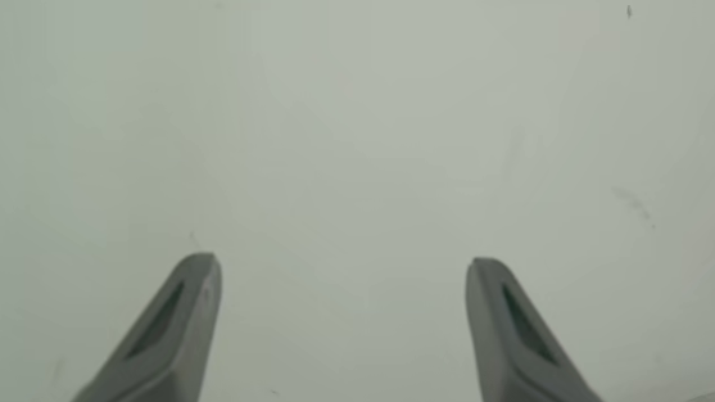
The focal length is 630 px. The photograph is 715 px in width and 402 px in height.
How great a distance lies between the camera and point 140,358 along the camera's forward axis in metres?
0.083

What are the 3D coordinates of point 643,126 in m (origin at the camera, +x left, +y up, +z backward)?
(-0.242, 0.063, -0.535)

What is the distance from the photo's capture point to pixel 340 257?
631mm

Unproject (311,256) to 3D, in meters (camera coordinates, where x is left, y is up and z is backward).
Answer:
(0.050, -0.057, -0.637)

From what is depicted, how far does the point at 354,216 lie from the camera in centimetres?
61.5

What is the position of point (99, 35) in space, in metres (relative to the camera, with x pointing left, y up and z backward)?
(0.257, 0.163, -0.620)

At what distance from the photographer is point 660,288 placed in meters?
0.570

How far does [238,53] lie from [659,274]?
1.443 ft

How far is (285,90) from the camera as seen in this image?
1.952 ft

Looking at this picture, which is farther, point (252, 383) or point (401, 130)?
point (252, 383)

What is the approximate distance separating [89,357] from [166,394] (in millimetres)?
737

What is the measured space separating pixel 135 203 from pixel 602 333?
49.3cm

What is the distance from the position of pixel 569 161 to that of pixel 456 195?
0.104m

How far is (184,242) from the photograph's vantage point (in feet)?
2.170

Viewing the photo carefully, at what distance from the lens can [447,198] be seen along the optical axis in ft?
1.934

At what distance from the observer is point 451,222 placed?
1.955 ft

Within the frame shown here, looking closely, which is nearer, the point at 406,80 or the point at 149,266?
the point at 406,80

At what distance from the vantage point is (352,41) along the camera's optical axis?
0.569m

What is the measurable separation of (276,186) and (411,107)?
15.6 cm

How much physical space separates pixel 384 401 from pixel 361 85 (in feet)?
1.104

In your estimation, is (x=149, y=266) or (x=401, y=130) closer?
(x=401, y=130)
